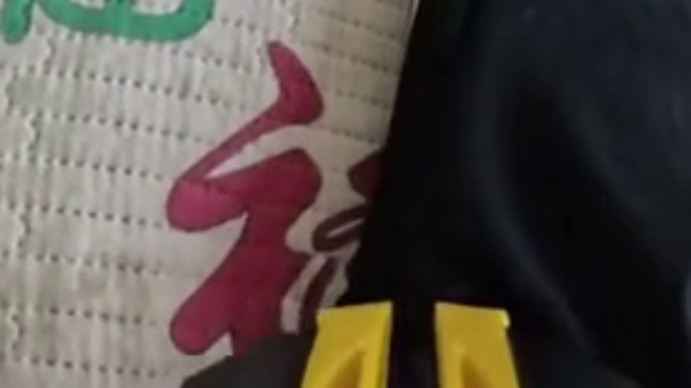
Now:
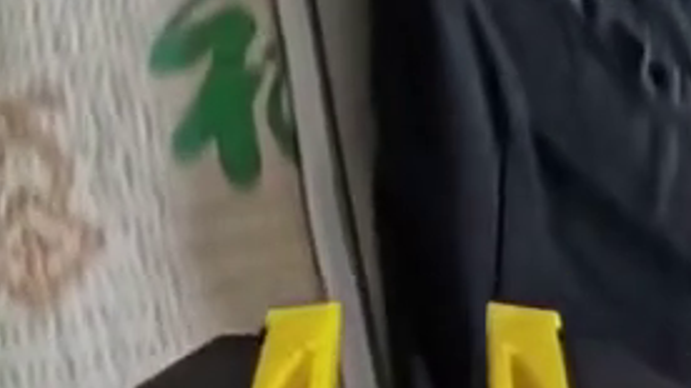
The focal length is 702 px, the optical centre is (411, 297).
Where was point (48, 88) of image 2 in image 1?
out of view
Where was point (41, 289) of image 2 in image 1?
out of view
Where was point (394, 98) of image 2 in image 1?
out of view
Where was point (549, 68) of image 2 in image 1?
out of view
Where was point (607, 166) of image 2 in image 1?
out of view
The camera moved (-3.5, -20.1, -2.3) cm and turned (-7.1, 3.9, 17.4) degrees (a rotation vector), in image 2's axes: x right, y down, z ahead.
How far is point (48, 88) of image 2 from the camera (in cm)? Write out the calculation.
Same point in image 1: out of view, so can't triangulate
Estimated depth ≈ 22.4 cm
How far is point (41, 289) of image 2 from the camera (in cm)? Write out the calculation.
Same point in image 1: out of view, so can't triangulate
Estimated depth ≈ 21.4 cm
